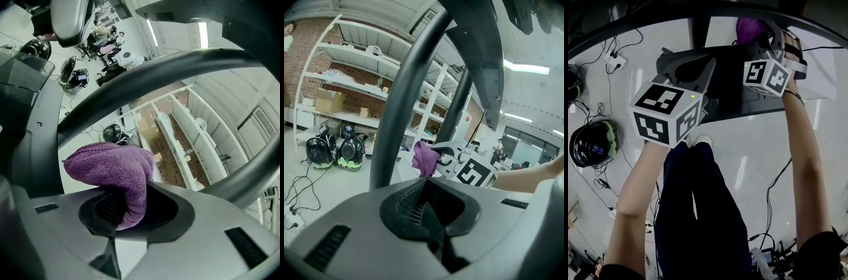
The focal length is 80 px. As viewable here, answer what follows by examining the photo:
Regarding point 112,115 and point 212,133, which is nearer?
point 212,133

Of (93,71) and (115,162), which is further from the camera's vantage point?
(93,71)

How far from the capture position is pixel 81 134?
898 mm

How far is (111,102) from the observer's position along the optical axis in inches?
4.80

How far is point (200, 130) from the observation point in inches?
40.98

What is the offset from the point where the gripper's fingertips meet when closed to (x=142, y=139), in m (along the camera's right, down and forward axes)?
(0.039, -0.058, 1.214)

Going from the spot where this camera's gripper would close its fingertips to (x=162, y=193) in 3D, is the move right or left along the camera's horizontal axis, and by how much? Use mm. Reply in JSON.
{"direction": "right", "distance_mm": 31}

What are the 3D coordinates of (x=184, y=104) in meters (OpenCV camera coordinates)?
(1.247, -1.003, 2.065)

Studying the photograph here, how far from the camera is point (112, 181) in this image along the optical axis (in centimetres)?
7.3

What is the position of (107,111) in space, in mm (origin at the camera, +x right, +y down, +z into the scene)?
(-56, -48, 132)

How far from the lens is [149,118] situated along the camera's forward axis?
49.40 inches

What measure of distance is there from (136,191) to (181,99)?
276.4 cm

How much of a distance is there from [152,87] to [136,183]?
132 millimetres

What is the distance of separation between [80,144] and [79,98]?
78.1cm

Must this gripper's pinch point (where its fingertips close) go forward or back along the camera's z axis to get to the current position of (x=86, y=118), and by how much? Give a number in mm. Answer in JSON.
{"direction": "forward", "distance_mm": 25}

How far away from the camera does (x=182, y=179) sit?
55.33 inches

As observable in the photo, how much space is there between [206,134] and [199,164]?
2.340 ft

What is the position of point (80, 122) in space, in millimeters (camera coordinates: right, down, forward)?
(-111, -34, 134)

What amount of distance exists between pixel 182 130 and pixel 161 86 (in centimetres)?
189.1

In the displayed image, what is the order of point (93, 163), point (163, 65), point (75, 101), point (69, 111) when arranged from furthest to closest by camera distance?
point (75, 101) > point (69, 111) > point (163, 65) > point (93, 163)

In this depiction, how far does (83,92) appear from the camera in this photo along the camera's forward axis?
3.906 ft

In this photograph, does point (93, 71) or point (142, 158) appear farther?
point (93, 71)

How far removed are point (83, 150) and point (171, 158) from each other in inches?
69.26

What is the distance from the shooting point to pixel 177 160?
152.2 centimetres

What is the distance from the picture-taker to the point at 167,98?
1.651 metres

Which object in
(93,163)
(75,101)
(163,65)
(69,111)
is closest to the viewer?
(93,163)

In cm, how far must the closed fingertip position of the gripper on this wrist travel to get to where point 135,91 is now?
12.7
